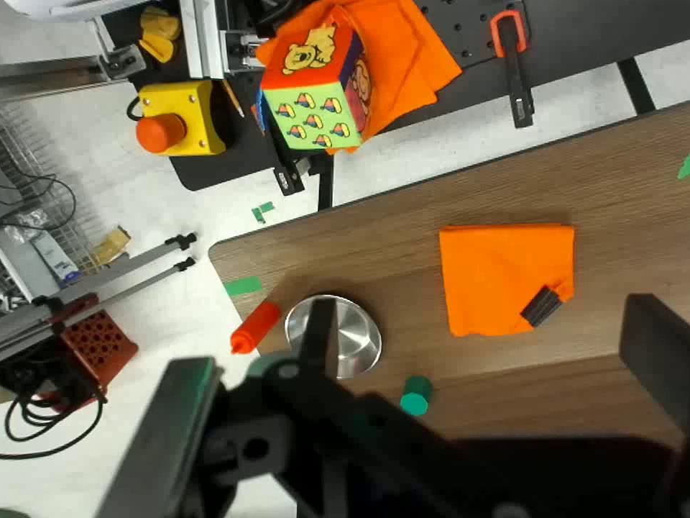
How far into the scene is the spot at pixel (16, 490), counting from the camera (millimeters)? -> I'd say 2532 millimeters.
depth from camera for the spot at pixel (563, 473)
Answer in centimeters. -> Its depth is about 8.5 centimeters.
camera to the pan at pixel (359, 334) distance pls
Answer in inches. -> 28.8 inches.
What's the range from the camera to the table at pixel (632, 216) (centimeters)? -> Its depth is about 56.2 centimeters.
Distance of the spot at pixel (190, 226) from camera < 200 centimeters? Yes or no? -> Yes.
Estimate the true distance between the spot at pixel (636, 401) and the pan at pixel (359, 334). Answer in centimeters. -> My estimate is 37.9 centimeters.
